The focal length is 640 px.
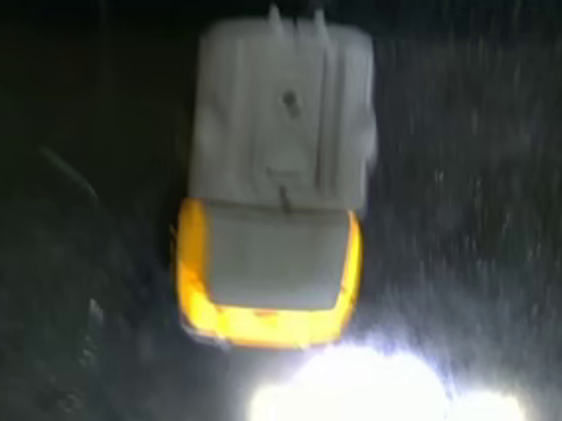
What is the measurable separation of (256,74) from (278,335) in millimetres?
78

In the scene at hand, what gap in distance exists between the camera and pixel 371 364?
0.246 m

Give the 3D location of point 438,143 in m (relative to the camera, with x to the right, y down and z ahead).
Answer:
(0.060, -0.025, 0.247)

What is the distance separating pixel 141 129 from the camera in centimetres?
23.6

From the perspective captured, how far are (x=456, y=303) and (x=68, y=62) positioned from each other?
0.171 meters

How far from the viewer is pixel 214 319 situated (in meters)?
0.188

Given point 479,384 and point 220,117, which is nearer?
point 220,117

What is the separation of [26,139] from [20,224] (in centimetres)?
3.1

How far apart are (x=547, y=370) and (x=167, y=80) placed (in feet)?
0.606

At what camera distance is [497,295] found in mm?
251

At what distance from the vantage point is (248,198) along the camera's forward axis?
0.568 ft

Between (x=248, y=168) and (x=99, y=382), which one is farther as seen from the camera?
(x=99, y=382)

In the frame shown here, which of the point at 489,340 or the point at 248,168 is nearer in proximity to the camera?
the point at 248,168

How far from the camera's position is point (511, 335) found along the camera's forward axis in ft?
0.824

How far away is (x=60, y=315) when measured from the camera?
0.235 m

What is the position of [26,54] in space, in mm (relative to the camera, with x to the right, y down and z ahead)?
(-92, -56, 231)

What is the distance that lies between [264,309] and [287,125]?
0.052 meters

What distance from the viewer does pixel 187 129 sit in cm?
23.7

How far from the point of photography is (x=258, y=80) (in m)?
0.170

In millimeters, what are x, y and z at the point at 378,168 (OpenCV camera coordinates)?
(37, -15, 245)

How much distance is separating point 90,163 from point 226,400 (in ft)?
0.337
